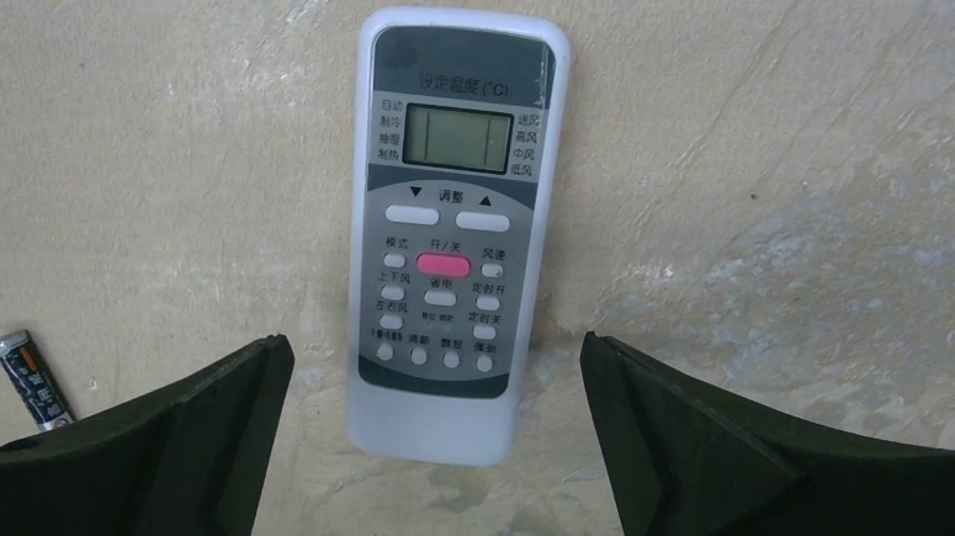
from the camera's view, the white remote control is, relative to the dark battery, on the right.
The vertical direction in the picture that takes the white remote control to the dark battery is down.
